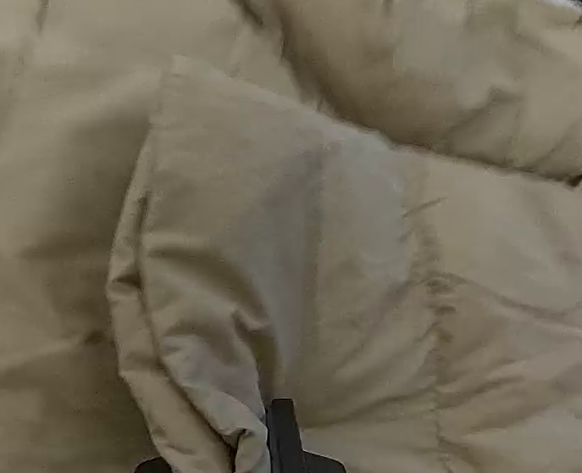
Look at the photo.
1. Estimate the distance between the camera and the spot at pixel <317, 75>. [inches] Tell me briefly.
I'd estimate 7.2 inches.
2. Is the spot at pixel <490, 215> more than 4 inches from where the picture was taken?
yes
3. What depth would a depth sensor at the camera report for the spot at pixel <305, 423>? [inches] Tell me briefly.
The spot at pixel <305, 423> sits about 5.0 inches away.
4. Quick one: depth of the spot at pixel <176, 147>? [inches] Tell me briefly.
Approximately 5.0 inches.
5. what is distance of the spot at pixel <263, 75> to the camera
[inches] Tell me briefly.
6.8 inches, roughly.
